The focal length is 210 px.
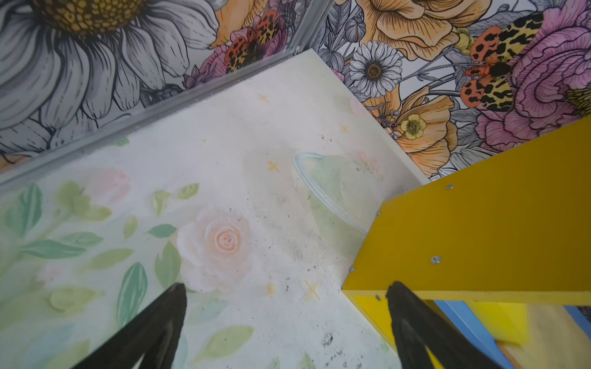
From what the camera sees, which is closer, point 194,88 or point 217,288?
point 217,288

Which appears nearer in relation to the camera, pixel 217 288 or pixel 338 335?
pixel 217 288

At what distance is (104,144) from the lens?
9.89 inches

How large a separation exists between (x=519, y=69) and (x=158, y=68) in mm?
616

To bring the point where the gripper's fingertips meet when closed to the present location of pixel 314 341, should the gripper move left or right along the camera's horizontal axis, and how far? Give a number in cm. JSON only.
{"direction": "right", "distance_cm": 3.5}

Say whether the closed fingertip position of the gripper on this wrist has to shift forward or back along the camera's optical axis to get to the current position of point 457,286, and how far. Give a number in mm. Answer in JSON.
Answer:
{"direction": "forward", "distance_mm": 88}

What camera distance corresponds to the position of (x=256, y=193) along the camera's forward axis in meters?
0.315

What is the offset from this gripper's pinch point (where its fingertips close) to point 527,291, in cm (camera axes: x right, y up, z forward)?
(16.7, -2.3, 5.1)

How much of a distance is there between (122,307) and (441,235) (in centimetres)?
34.9

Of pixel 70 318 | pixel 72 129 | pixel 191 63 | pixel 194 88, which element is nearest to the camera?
pixel 70 318

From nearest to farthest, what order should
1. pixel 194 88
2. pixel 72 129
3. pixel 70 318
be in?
pixel 70 318 → pixel 72 129 → pixel 194 88

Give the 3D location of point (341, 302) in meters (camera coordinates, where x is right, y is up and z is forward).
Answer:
(0.078, -0.173, 0.306)

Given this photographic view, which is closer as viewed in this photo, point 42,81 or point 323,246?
point 42,81

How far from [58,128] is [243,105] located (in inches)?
9.35

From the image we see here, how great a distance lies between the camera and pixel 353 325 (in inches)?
11.84

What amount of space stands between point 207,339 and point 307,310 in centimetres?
12.7

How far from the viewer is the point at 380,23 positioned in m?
0.463

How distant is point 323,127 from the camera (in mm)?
441

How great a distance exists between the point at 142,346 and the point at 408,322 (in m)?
0.097

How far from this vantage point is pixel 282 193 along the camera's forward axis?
1.097 feet

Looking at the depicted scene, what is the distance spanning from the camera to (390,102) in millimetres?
537

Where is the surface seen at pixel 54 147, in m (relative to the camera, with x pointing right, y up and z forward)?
(-0.270, 0.032, 0.240)

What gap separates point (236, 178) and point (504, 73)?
53.1 centimetres

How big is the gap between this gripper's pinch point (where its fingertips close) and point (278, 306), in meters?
0.202

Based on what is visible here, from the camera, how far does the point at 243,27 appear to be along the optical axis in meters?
0.371

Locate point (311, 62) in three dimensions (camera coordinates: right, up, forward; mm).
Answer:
(57, 266, 514)

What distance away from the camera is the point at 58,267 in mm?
196
